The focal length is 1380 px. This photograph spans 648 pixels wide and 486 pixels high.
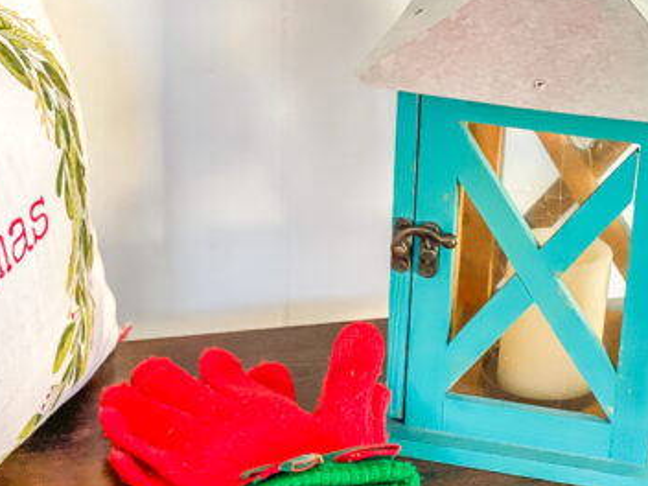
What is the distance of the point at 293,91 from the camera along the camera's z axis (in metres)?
1.14

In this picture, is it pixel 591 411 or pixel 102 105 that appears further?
pixel 102 105

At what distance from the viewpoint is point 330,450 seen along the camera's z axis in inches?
33.6

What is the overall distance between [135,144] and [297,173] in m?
0.14

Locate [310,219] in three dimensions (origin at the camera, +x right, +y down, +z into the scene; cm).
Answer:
(-1, -2, 119)

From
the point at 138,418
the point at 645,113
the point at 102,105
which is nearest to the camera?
the point at 645,113

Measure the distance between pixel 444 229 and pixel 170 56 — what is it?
0.34 m

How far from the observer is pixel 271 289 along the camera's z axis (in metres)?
1.21

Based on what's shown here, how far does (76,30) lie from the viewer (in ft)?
3.58

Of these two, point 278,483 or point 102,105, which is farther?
point 102,105

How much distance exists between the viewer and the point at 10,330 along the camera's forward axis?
2.67ft

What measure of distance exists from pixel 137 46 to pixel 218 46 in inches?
2.6

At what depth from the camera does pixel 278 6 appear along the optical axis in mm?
1114

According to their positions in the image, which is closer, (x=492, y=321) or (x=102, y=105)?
(x=492, y=321)

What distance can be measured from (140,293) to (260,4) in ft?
0.88

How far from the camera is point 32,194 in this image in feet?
2.74

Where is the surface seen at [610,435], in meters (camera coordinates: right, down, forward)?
(0.18, 0.12, 0.90)

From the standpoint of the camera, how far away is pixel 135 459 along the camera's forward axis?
3.00ft

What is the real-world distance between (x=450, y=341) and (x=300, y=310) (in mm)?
327

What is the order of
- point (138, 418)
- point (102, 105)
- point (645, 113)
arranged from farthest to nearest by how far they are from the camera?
point (102, 105) → point (138, 418) → point (645, 113)

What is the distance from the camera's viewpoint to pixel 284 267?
1.20m

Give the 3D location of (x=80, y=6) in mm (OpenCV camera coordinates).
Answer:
(-192, -186, 1082)

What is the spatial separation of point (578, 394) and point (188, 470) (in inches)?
10.2
